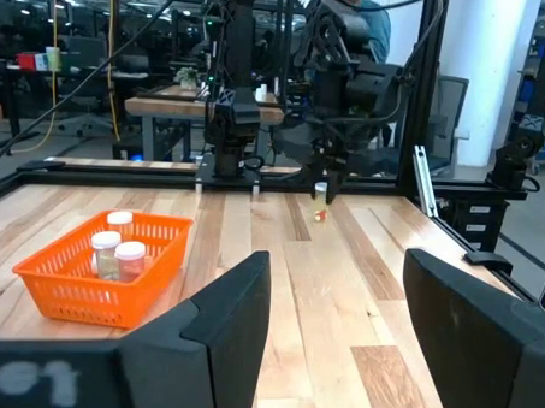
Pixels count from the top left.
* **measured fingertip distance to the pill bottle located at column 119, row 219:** 14.8 inches.
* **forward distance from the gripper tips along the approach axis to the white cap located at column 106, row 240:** 9.5 inches.
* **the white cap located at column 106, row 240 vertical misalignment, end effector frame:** Down by 4.2 inches.
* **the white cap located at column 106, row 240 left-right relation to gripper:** Left.
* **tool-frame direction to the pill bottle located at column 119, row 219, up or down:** Down.
